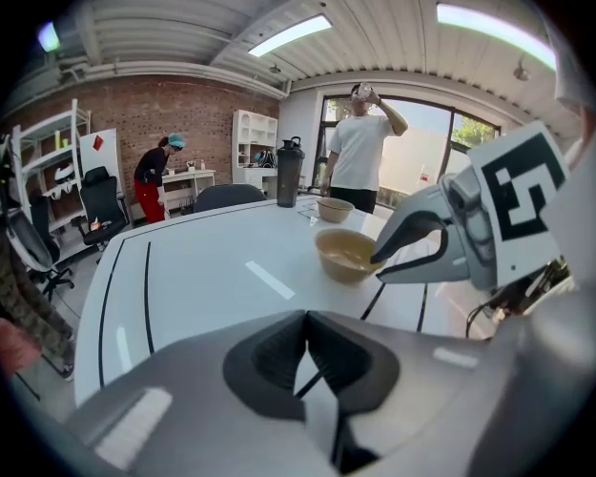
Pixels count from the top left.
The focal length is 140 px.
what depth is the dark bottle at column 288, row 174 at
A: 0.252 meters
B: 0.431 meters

B

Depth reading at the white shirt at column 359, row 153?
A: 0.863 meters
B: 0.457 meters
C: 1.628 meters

A

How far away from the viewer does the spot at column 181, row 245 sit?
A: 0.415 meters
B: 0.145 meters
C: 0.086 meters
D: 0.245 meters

D

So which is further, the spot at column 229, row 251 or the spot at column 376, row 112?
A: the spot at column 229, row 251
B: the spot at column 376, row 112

B

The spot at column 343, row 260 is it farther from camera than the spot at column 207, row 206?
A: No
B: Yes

A

